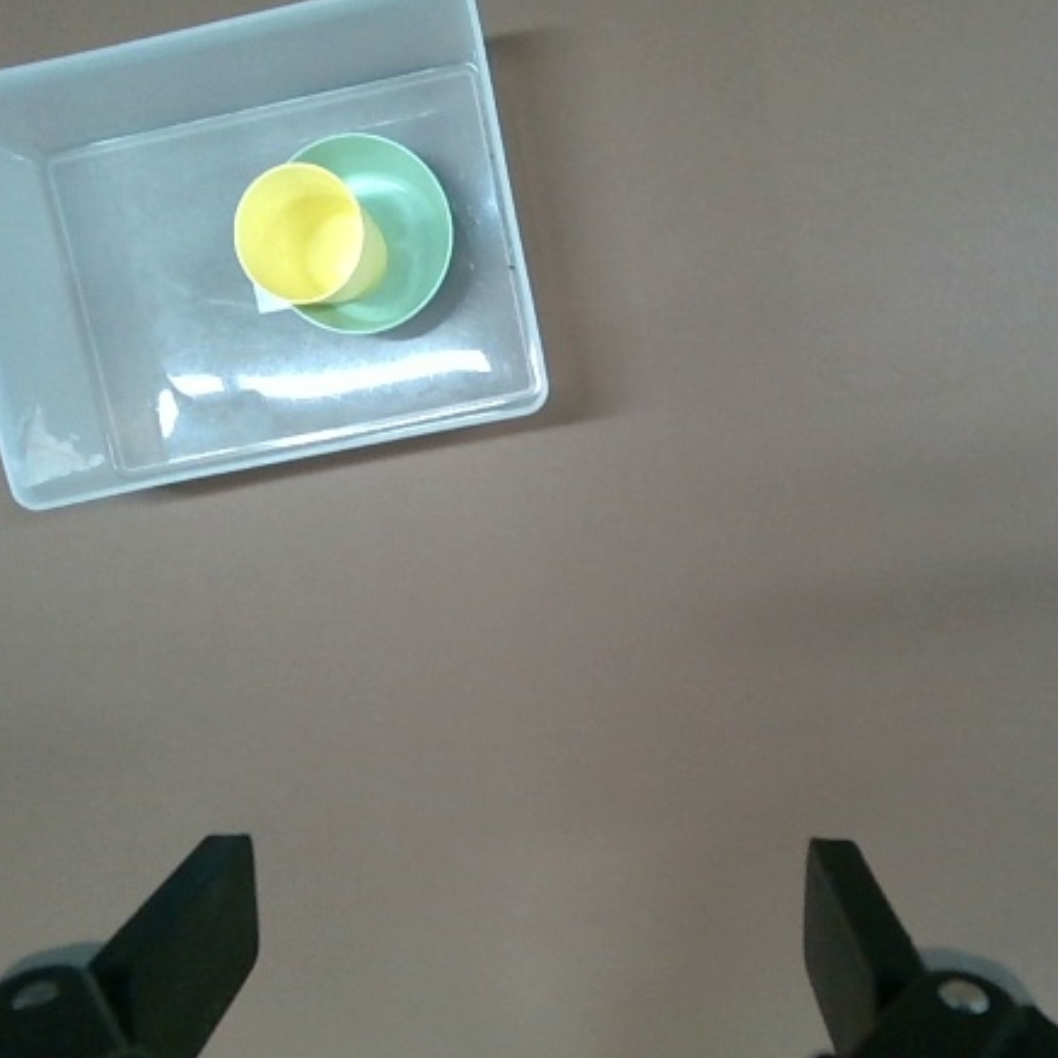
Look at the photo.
> Would the left arm have the shorter reach to the cup, if arms stood at the photo's left and right edges?
yes
> For a person standing where the camera is and facing the same way, which hand, right or left, is farther from the cup?
right
